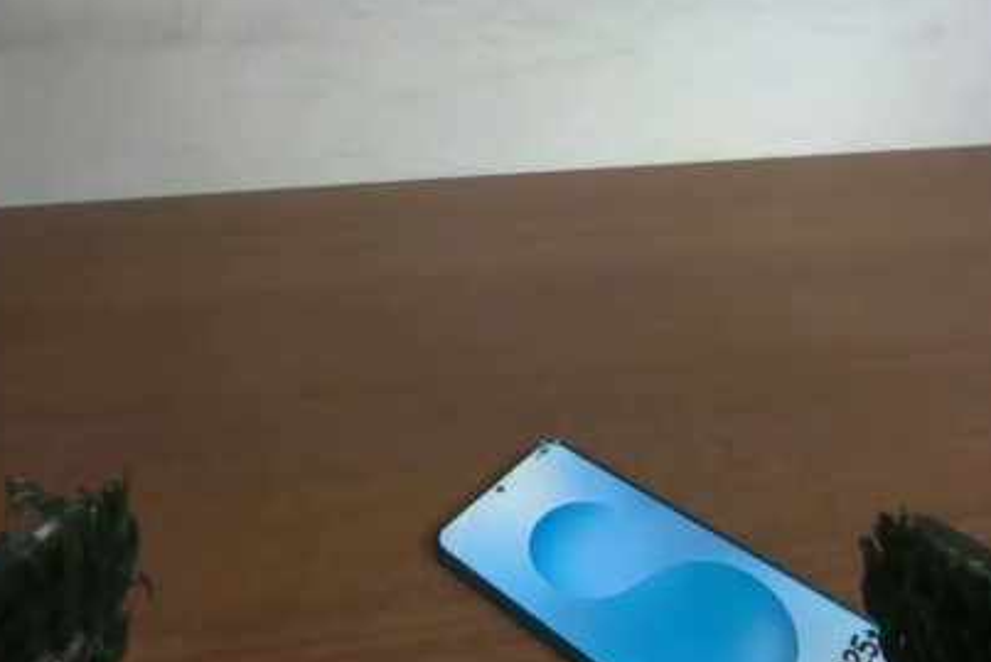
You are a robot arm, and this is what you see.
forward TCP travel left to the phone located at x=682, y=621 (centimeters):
12.3
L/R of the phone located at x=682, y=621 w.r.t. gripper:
right
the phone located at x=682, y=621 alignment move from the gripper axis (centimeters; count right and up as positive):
5.8, -15.9
